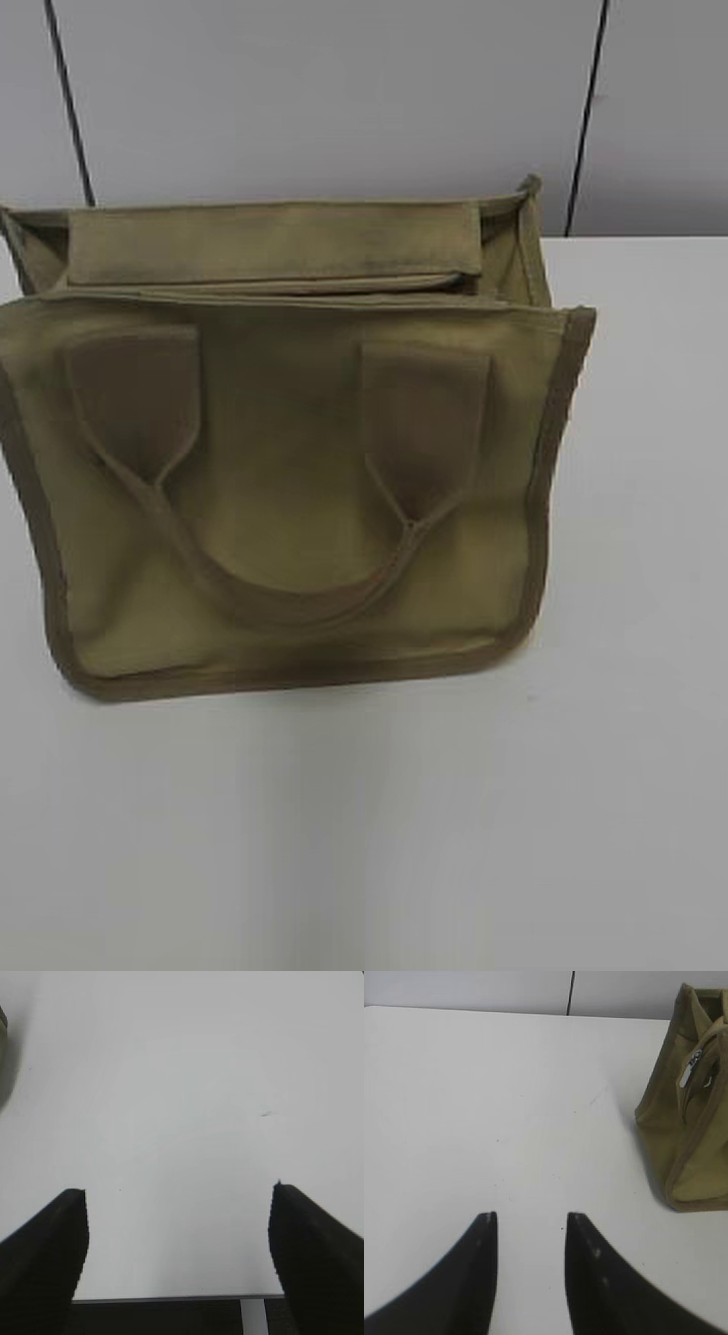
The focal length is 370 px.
Input: How far should you strafe to line up with the bag located at (714,1122)? (Unit: millimeters)
Output: Laterally, the bag located at (714,1122) lies away from the gripper tips by 172 mm right.
Input: Moving forward 100 mm along where it's aimed, does the hand stay short of the bag located at (714,1122)? Return a boolean.
Output: True
